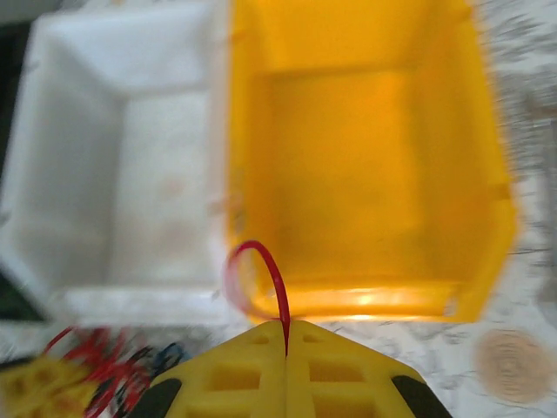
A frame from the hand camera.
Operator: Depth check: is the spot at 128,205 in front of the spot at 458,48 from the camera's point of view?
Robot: no
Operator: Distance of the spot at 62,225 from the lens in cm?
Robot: 19.8 centimeters
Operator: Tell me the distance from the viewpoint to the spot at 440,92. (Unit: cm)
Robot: 19.3 centimeters
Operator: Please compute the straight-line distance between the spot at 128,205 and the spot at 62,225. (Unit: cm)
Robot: 5.5 centimeters
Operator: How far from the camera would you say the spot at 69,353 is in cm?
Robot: 21.5 centimeters
